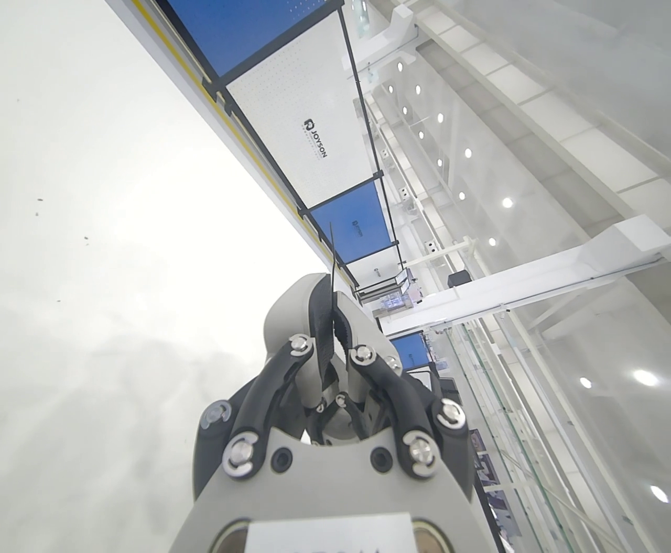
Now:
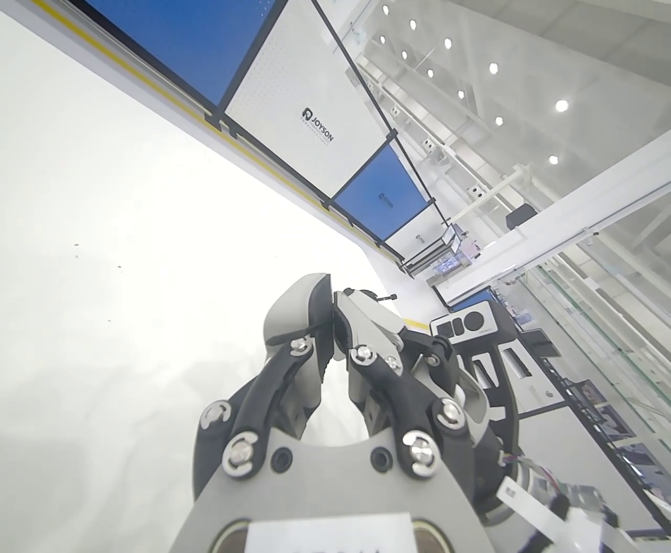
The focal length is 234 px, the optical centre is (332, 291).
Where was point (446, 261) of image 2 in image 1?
[394, 298]
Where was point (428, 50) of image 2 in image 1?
[424, 115]
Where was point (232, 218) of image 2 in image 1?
[222, 208]
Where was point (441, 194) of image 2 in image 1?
[404, 238]
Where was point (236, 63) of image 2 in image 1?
[254, 47]
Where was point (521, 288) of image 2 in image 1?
[445, 339]
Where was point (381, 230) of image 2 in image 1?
[346, 253]
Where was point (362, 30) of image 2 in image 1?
[376, 73]
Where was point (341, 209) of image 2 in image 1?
[314, 221]
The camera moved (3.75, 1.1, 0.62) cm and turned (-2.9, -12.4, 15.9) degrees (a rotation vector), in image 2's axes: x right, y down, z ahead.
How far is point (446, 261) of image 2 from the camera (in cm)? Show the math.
In image 1: (394, 298)
Lens distortion: small
With the camera's turn undone = (394, 298) rotated by (2.9, 12.4, -15.9) degrees = (450, 260)
Parallax in x = 450 - 446 = 4 px, too small to triangulate
Depth: about 374.9 cm
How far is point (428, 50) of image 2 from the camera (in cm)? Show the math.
In image 1: (424, 115)
Lens distortion: small
With the camera's turn undone = (424, 115) rotated by (2.9, 12.4, -15.9) degrees = (430, 48)
Parallax in x = 430 - 428 = 2 px, too small to triangulate
Depth: about 504.1 cm
